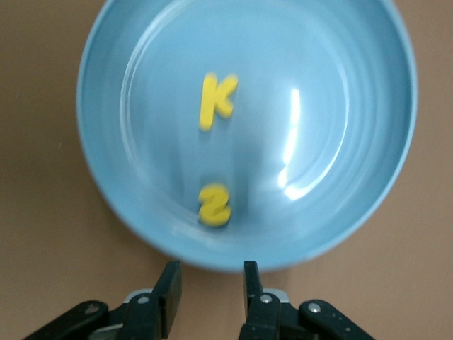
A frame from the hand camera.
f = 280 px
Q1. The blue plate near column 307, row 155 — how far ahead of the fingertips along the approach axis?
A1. Roughly 2.1 centimeters

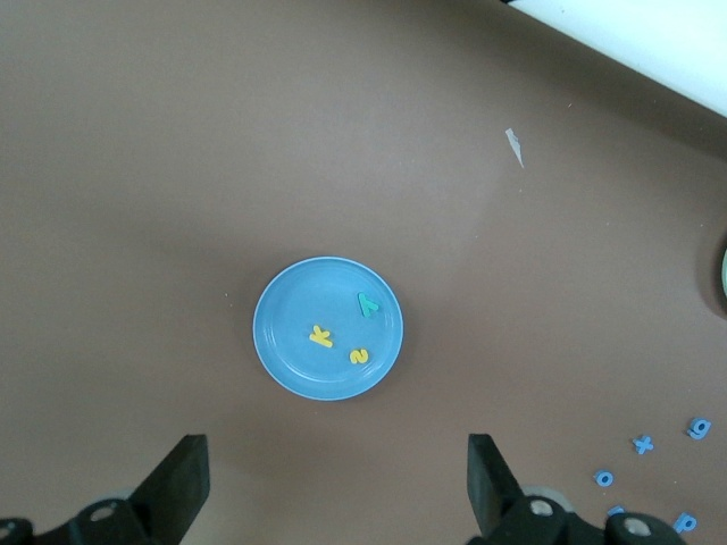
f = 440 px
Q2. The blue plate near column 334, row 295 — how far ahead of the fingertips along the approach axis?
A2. Roughly 43.4 centimeters

